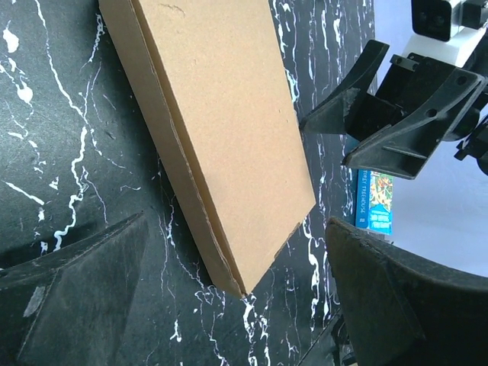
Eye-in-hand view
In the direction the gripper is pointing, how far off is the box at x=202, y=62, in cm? 8.5 centimeters
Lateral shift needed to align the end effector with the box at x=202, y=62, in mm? left: 20 millimeters
